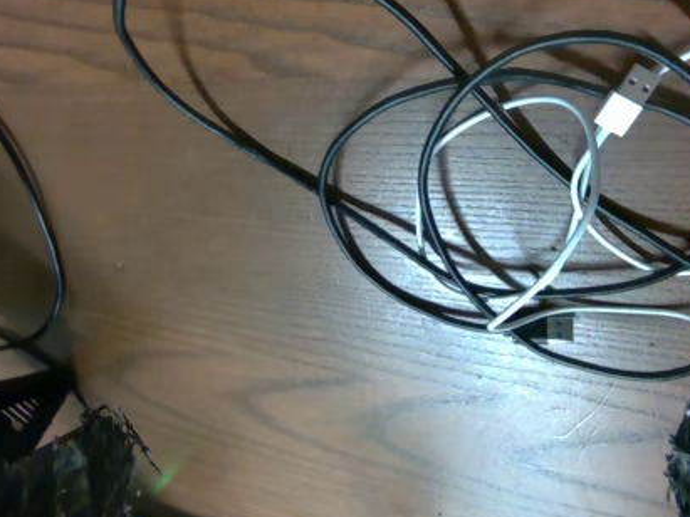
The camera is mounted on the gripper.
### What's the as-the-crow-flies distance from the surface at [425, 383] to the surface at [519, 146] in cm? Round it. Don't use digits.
Fifteen centimetres

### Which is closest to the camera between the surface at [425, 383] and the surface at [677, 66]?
The surface at [677, 66]

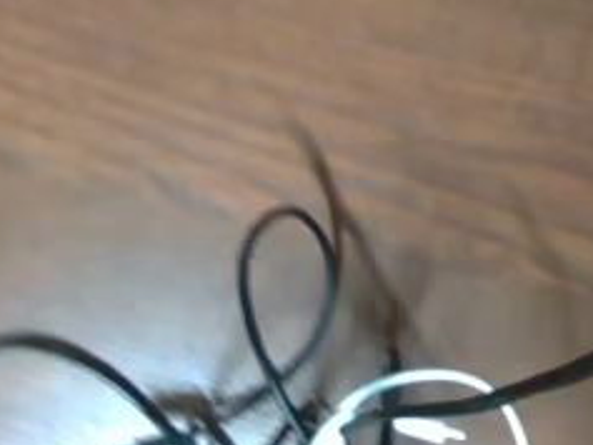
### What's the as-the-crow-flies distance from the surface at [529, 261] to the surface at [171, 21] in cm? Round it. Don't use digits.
Twenty centimetres

